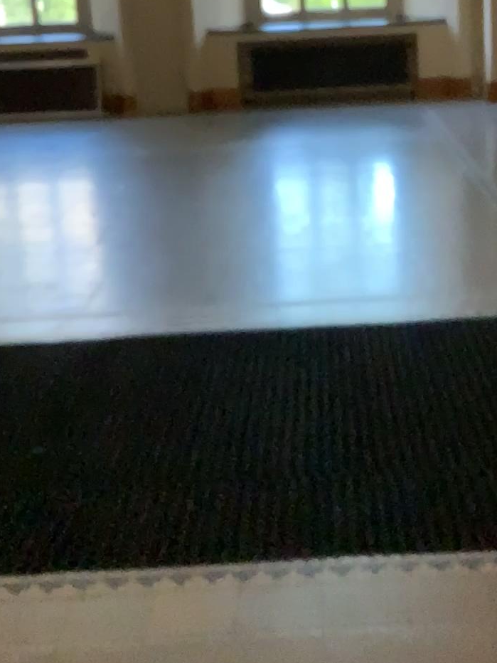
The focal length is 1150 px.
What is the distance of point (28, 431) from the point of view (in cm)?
398

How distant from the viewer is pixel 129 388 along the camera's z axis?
432 cm

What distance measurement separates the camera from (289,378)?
435cm

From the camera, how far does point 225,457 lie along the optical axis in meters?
3.66

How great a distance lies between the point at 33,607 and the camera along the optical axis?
2.88 metres

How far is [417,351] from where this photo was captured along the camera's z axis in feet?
14.9

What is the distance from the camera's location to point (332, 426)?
12.6 feet

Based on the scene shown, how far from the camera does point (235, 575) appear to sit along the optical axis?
9.68 ft

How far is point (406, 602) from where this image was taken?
2.76 meters
